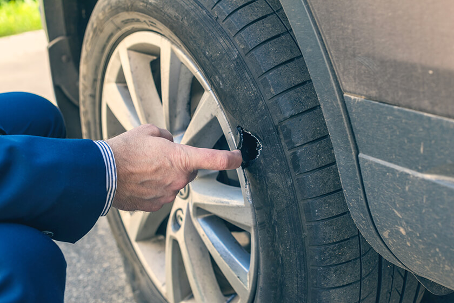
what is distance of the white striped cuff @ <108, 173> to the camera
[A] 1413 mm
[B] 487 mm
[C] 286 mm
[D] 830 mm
D

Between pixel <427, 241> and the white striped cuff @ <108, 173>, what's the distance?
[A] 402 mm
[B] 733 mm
A

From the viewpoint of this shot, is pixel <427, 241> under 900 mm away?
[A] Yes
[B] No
A

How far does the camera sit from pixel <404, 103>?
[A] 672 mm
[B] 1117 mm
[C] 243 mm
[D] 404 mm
A

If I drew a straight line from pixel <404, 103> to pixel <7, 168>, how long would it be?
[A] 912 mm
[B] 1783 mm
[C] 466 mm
C

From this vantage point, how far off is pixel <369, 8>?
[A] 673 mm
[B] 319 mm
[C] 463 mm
A

